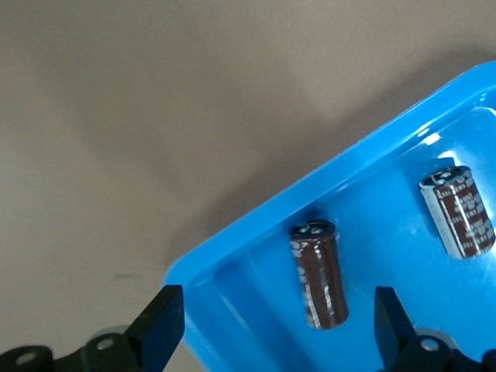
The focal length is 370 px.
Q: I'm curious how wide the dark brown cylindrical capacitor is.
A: 25mm
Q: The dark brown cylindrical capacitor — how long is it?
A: 66mm
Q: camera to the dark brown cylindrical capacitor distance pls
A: 217mm
